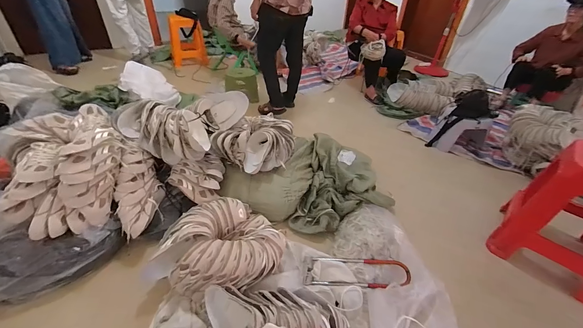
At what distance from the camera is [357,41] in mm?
2105

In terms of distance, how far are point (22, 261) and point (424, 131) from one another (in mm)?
2049

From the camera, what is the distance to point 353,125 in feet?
6.781

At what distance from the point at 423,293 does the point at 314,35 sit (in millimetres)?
2441

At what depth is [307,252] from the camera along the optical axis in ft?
3.499

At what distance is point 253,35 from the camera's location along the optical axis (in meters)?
2.368

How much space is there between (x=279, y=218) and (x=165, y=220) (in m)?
0.473

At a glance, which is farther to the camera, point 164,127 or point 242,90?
point 242,90

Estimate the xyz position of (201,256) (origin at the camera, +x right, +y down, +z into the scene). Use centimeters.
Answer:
(-29.0, 30.0, 86.2)

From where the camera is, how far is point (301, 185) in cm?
123.6

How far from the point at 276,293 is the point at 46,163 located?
927 millimetres

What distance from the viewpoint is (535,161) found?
54.15 inches

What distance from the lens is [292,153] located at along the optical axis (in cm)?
134.2

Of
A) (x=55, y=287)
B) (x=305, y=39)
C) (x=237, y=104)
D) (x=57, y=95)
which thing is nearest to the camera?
(x=55, y=287)

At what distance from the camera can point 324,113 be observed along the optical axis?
2.146 metres

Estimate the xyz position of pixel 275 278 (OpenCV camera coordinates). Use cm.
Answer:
(-6.2, 44.1, 102.3)

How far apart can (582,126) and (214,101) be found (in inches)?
70.03

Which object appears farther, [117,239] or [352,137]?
[352,137]

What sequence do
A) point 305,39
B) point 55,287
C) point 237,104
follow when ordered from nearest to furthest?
1. point 55,287
2. point 237,104
3. point 305,39

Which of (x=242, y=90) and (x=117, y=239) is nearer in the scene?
(x=117, y=239)

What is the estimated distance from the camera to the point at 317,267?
101.6cm

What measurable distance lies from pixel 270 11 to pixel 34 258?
1.603m

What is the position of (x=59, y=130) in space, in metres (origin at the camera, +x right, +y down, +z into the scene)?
(-0.913, -0.131, 1.048)
